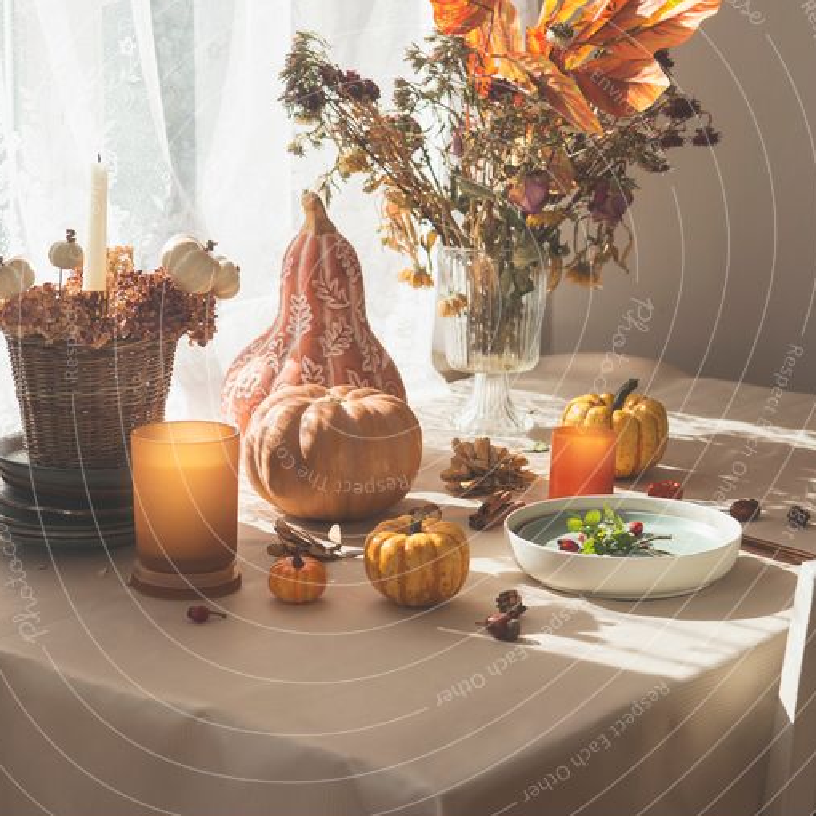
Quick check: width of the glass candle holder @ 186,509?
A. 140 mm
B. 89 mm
B
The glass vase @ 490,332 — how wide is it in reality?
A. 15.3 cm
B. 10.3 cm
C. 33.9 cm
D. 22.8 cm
B
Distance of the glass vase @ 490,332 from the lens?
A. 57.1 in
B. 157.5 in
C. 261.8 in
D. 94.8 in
D
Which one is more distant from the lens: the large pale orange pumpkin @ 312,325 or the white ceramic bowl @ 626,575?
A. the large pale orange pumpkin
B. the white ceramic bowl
A
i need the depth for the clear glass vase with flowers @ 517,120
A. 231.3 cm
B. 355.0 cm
A
